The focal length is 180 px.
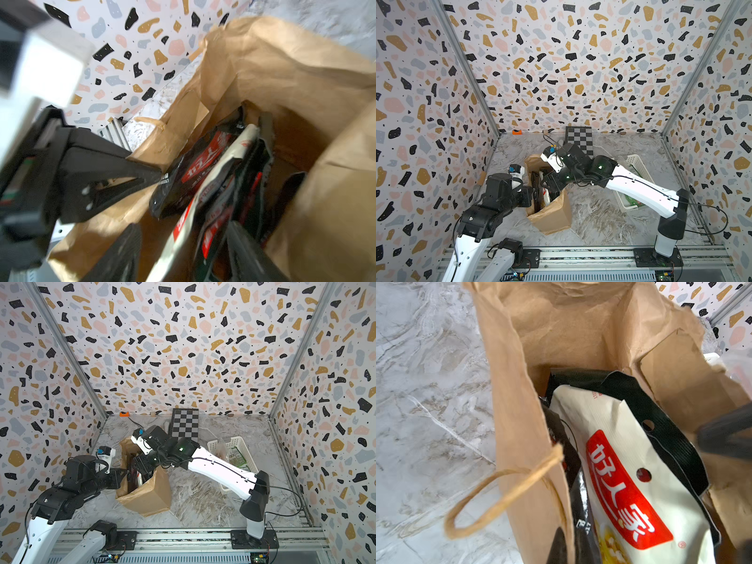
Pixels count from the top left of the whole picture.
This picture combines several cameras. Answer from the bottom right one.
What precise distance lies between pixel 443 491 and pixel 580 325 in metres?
0.30

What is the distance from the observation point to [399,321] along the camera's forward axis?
35.5 cm

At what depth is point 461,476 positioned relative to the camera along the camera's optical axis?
0.30m

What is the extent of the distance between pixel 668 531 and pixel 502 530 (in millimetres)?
266

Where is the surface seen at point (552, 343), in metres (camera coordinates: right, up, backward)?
(-0.009, 0.062, -0.156)

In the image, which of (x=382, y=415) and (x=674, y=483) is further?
(x=382, y=415)

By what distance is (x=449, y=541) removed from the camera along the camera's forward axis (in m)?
0.26

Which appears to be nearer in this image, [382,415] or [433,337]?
[382,415]

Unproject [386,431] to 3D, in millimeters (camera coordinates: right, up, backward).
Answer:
(-275, -12, -291)

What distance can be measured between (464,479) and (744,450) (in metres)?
0.34

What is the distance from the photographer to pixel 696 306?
703 millimetres

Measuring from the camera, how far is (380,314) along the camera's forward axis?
0.35m

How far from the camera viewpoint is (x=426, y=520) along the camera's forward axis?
0.868 ft

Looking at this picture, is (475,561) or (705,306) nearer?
(475,561)

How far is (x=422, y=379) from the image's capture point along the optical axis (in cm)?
33.1

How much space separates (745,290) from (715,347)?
21.0 centimetres

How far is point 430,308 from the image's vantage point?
0.38m
